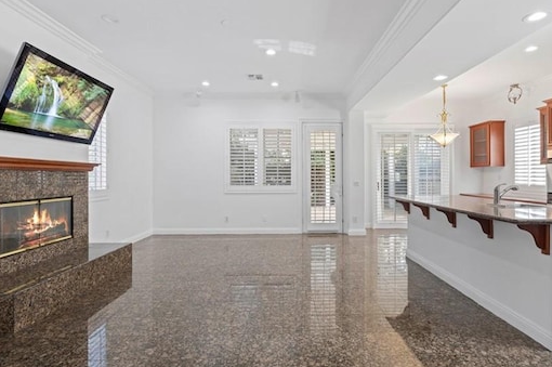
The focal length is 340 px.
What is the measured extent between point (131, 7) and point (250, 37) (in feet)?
4.27

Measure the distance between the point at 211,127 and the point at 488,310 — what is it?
5629 millimetres

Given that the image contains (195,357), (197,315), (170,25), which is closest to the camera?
(195,357)

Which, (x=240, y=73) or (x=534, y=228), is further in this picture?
(x=240, y=73)

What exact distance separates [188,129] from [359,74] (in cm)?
361

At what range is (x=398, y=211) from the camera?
7.53m

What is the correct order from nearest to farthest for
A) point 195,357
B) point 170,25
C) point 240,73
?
point 195,357 → point 170,25 → point 240,73

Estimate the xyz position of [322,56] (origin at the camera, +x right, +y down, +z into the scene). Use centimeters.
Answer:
(65, -178, 463)

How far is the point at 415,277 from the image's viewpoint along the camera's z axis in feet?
12.8

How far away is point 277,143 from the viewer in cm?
696

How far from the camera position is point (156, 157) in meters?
6.95

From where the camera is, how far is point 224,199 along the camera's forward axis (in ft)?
22.9

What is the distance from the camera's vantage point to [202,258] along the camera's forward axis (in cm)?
502

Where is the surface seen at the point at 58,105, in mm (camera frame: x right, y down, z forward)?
(-2275, -826, 3636)

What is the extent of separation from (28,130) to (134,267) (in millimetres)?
2068

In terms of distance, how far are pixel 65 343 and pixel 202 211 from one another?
4501 millimetres

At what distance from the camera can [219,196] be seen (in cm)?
697

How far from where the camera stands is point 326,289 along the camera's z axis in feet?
11.7

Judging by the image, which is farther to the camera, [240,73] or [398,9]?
[240,73]

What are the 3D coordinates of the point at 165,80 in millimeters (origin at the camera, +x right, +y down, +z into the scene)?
(-1948, -1825, 5993)

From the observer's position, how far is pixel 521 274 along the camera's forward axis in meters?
2.58

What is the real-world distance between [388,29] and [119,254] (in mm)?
4062
